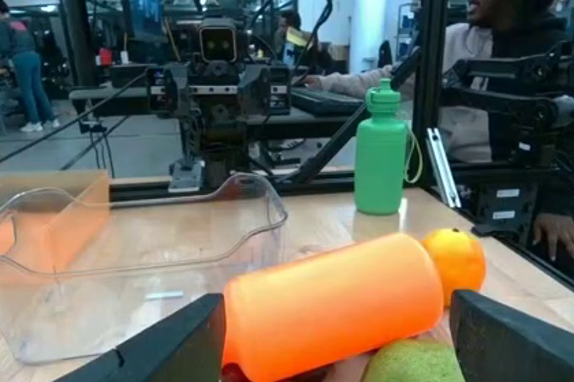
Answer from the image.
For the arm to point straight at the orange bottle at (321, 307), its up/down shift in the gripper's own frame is eight centimetres down.
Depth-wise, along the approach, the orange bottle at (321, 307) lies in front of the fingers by fifteen centimetres.
